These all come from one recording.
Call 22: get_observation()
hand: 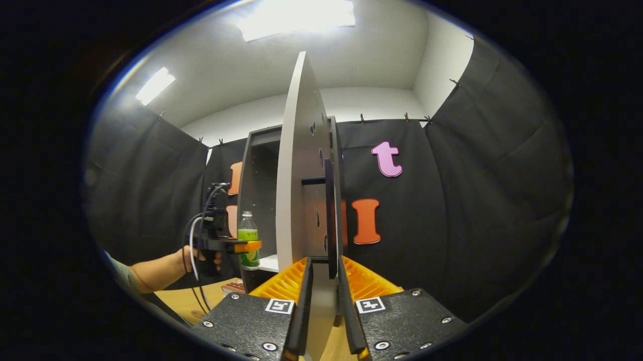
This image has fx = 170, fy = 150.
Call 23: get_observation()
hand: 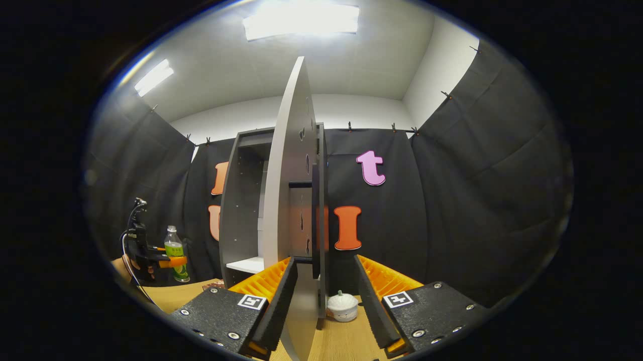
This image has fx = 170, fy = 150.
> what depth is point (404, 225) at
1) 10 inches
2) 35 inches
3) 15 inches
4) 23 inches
2
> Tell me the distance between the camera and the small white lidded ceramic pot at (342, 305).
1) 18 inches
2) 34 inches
1
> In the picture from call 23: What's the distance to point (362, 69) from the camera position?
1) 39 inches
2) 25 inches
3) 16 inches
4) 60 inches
4
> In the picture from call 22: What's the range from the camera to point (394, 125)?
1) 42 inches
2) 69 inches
1
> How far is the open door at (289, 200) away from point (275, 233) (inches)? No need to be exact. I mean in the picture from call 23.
2 inches
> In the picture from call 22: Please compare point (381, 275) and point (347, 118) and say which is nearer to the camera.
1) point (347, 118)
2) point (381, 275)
2
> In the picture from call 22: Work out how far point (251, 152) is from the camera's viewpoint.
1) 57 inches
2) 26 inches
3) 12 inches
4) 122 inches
2
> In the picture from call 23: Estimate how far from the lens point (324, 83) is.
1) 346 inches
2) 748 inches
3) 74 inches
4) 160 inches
3
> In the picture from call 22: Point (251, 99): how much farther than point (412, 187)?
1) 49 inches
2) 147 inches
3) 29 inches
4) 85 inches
1
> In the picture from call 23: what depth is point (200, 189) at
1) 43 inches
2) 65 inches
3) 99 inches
1
